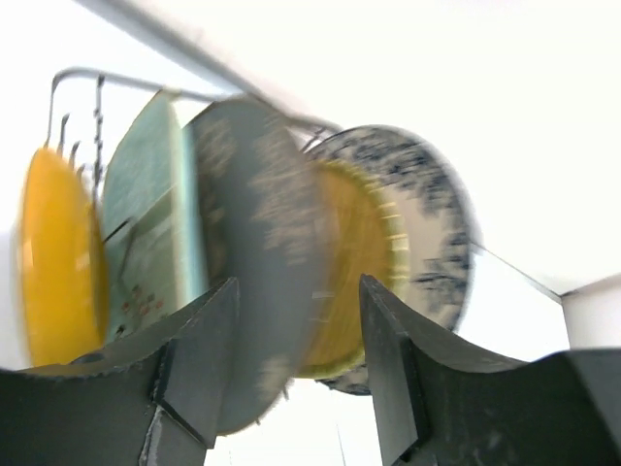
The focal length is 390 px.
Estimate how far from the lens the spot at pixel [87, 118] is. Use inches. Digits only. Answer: 14.2
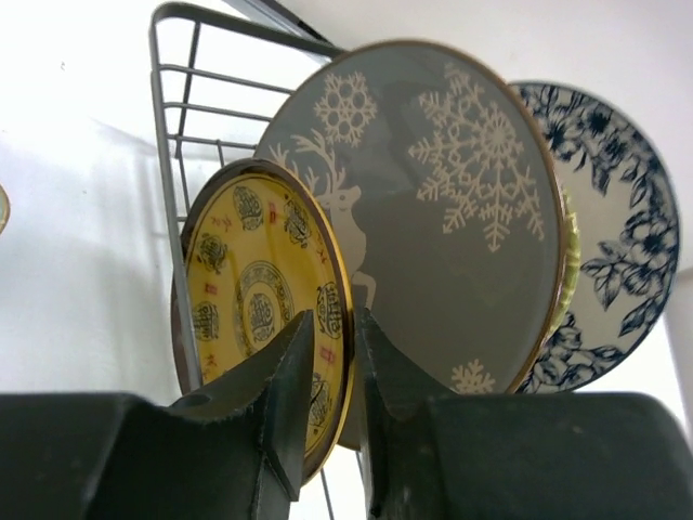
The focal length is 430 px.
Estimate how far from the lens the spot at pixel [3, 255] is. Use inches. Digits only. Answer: 9.2
